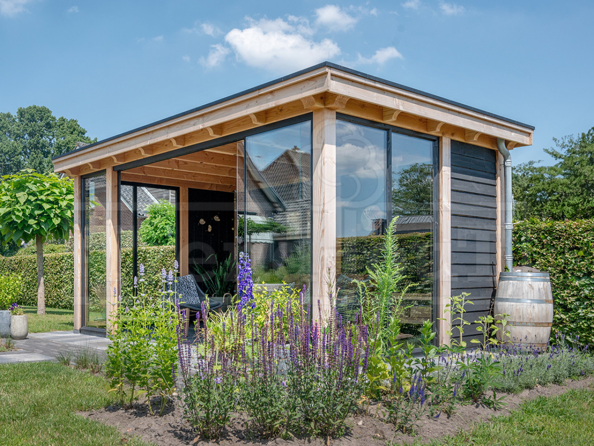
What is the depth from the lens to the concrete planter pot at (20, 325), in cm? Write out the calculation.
Edges: (19, 315), (19, 339)
Real size across the view ≈ 32.6 cm
Size in pixels = 339 − 315 = 24 px
Focal length ≈ 490 px
Distance = focal length × real size / size in pixels = 490 × 32.6 / 24 = 665.6 cm
